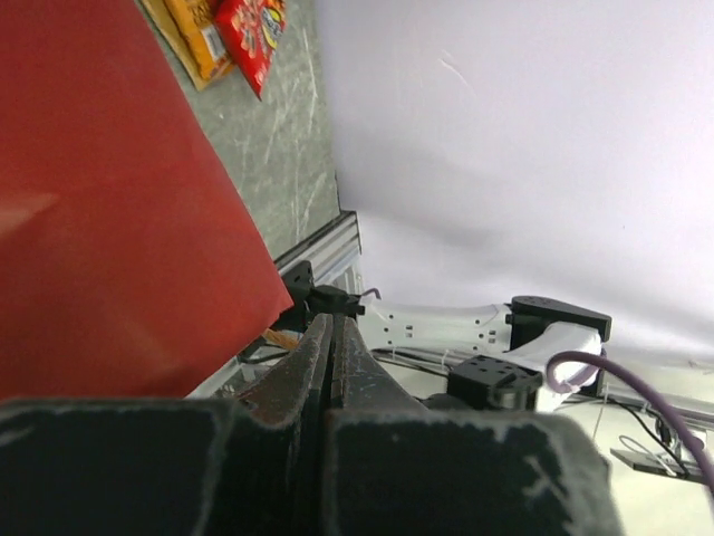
Find the distance between pixel (x=676, y=402) and the camera.
A: 72.3 centimeters
B: 309.4 centimeters
C: 640.1 centimeters
D: 149.6 centimeters
=> A
How far does pixel (x=242, y=40) lie from the point of view of this shot?
A: 45.9 centimeters
B: 23.6 centimeters
=> A
Give me the range from the camera to pixel (x=585, y=168).
A: 65.9 centimeters
B: 33.1 centimeters
=> A
